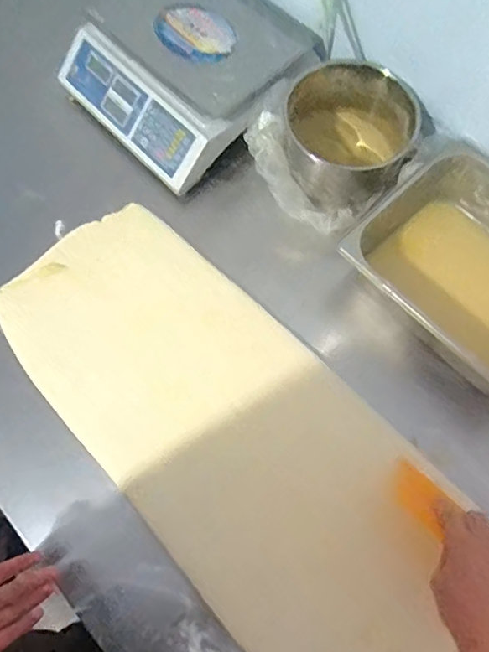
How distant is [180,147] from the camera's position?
83.4cm

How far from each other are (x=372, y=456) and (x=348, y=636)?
21.8cm

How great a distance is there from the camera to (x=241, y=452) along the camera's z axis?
0.749 m

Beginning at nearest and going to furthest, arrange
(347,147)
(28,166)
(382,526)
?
(382,526)
(347,147)
(28,166)

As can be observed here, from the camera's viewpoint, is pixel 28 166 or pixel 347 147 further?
pixel 28 166

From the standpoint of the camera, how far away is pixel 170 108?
840 mm

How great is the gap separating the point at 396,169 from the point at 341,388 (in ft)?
1.126

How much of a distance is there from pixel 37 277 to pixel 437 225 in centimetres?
63.1

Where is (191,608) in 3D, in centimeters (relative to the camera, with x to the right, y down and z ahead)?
(-6.6, 35.5, 66.8)

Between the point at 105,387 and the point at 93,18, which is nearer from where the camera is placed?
the point at 105,387

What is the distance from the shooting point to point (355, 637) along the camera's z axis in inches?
25.30

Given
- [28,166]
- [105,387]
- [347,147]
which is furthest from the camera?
[28,166]

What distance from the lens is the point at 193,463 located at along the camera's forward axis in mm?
747

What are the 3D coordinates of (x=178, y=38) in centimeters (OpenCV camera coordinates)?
(-10.8, -47.0, 85.9)

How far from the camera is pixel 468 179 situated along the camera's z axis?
80.2 centimetres

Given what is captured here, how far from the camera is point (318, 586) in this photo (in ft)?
2.237

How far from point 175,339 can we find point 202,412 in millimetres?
119

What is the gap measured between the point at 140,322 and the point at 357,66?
504mm

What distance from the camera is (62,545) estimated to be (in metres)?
0.710

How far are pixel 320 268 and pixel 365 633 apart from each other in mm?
504

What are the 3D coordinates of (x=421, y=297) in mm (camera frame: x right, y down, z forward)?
(286, -46, 863)

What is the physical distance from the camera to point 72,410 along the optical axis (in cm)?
77.8

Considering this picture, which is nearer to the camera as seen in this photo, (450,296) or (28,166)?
(450,296)
